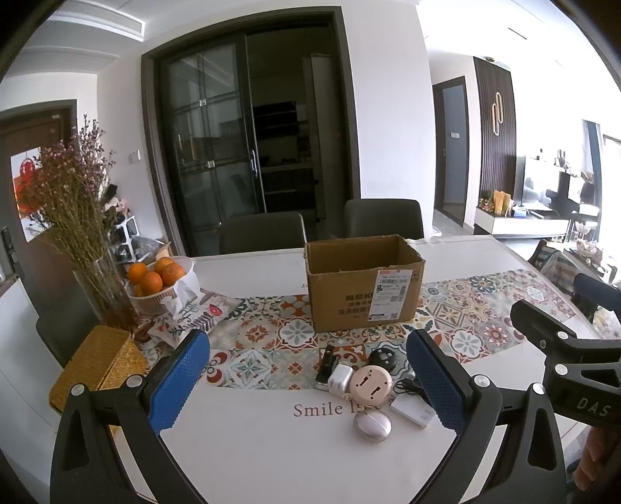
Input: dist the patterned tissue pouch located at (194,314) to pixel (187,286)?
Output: It comes to 6.8cm.
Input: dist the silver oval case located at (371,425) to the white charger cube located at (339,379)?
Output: It comes to 9.4cm.
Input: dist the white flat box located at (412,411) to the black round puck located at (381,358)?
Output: It comes to 12.0cm.
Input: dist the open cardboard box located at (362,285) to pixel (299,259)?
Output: It comes to 40.9cm.
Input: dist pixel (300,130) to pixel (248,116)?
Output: It comes to 177.7cm.
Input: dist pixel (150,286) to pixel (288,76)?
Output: It comes to 319.7cm.
